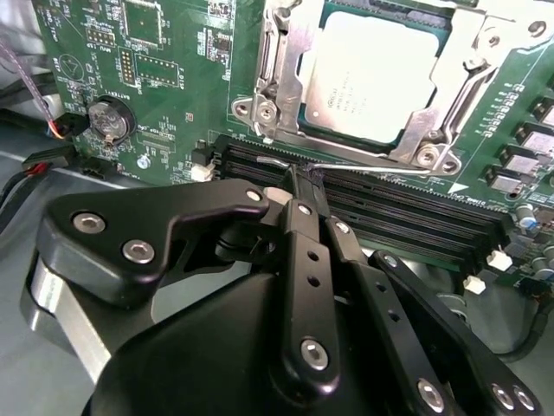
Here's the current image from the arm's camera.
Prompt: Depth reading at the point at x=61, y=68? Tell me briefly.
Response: Looks like 16.2 centimeters.

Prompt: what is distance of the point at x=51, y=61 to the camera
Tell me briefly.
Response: 16.1 centimeters, roughly.

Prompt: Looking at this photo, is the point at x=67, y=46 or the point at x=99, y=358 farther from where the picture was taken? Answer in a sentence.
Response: The point at x=67, y=46 is more distant.

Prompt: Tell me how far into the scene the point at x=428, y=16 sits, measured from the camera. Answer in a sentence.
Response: It's roughly 11.0 centimeters from the lens.

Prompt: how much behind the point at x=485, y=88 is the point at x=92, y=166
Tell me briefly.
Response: 7.5 centimeters, approximately.

